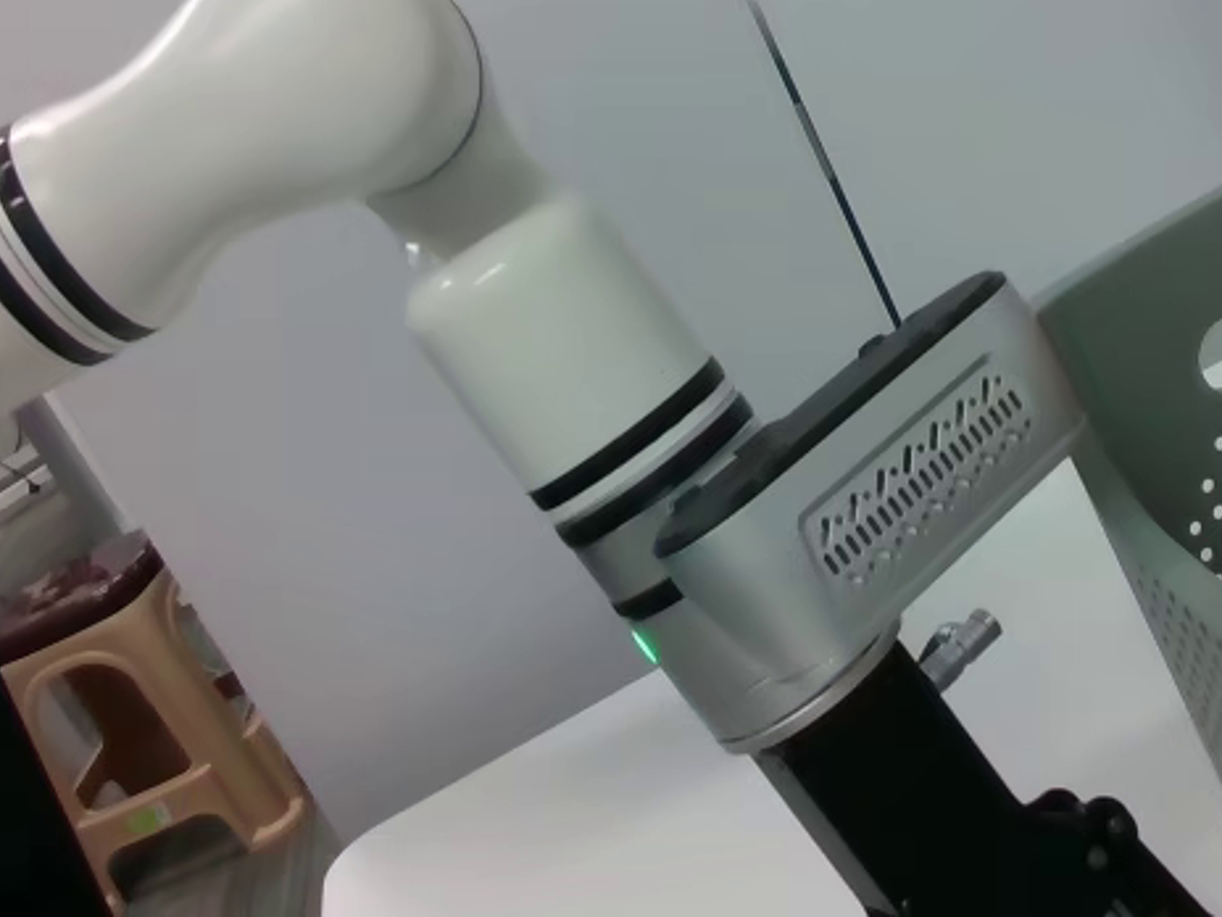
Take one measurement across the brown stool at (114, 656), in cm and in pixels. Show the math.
Real size ≈ 40.8 cm
Endpoints: (70, 564), (191, 816)
Size in pixels = √((191 − 70)² + (816 − 564)²) = 280 px
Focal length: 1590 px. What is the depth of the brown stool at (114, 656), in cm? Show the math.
Distance from the camera = focal length × real size / size in pixels = 1590 × 40.8 / 280 = 231.7 cm
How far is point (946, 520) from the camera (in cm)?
37.5
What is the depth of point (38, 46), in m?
0.727
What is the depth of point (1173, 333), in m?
0.506
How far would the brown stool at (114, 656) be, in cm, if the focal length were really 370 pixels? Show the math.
Distance from the camera = focal length × real size / size in pixels = 370 × 40.8 / 280 = 53.9 cm
